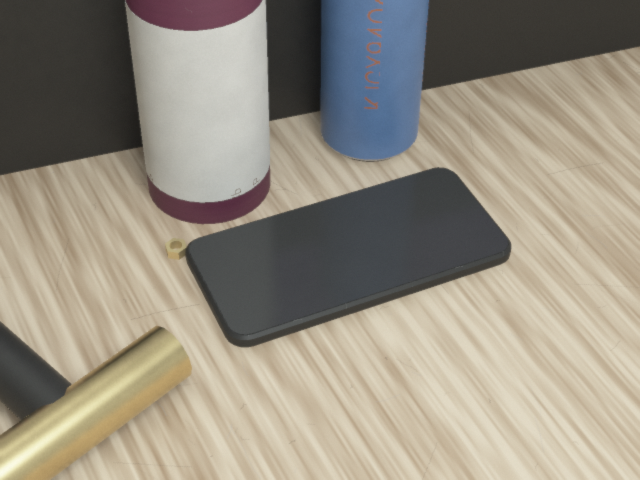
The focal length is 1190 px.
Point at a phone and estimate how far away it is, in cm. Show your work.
Location: (344, 255)
Edge pixels: (205, 298), (483, 208)
Size in the image = √((483 − 205)² + (298 − 208)²) = 292 px
True size ≈ 14.8 cm
Distance = focal length × true size / size in the image = 1190 × 14.8 / 292 = 60.3 cm
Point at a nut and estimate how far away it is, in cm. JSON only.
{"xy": [174, 245], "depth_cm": 58.5}
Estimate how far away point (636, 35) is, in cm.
70.6
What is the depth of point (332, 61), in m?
0.597
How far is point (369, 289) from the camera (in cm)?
55.6
